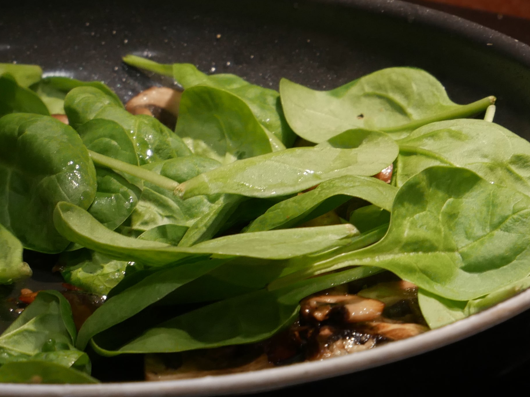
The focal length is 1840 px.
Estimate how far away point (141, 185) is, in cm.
51.7
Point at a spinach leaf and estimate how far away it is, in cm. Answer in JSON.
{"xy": [222, 246], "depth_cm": 45.6}
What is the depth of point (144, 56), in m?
0.610
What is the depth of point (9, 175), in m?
0.527
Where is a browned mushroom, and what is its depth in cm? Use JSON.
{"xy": [205, 362], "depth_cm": 46.1}
